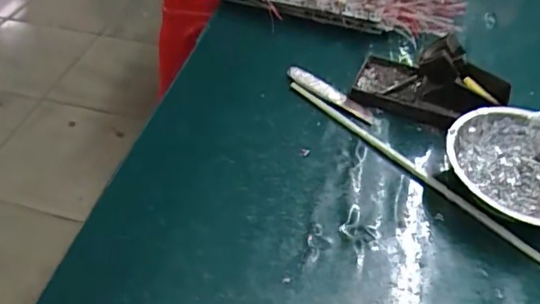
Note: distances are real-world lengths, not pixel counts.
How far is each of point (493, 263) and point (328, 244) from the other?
0.124m

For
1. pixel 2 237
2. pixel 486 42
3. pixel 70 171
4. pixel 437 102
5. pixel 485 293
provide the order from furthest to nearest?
pixel 70 171 → pixel 2 237 → pixel 486 42 → pixel 437 102 → pixel 485 293

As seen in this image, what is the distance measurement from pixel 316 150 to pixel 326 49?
0.615 ft

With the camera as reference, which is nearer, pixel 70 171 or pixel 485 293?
pixel 485 293

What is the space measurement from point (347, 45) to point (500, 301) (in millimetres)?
320

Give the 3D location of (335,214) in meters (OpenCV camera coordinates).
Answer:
(0.053, 0.050, 0.386)

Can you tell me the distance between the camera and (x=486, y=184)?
40.0cm

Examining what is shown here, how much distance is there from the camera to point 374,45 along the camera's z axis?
53.2 centimetres

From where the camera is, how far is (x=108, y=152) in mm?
1411

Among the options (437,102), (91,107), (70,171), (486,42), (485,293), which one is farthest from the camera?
(91,107)

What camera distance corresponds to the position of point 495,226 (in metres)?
0.382

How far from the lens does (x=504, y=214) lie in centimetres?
37.3

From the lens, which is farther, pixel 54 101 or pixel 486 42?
pixel 54 101

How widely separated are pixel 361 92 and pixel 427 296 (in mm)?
207

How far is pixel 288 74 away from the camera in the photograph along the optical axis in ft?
1.631

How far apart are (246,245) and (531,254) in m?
0.218

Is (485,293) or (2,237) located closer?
(485,293)

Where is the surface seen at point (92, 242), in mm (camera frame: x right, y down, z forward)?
(-132, 67, 351)

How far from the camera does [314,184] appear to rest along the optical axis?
407 millimetres

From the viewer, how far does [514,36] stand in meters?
0.581

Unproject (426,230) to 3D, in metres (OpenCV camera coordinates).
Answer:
(0.122, 0.061, 0.378)

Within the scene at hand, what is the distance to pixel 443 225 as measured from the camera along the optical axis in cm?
38.6

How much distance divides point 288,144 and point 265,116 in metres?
0.049
